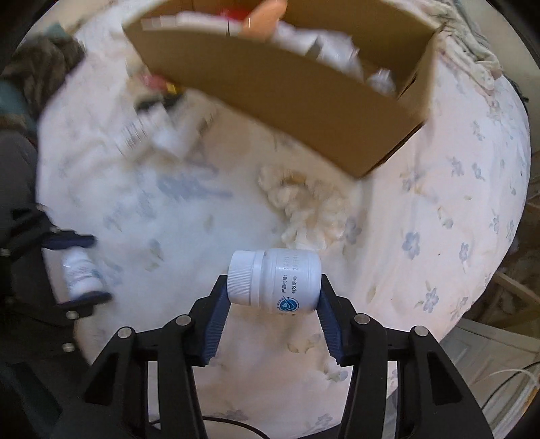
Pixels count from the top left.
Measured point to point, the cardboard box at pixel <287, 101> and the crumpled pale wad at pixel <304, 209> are 3.2 inches apart.
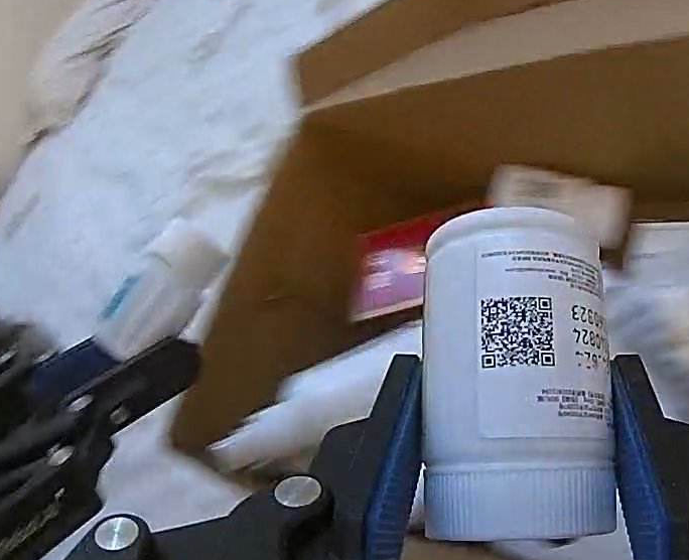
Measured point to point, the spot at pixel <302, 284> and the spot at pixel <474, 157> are 4.3 inches apart.
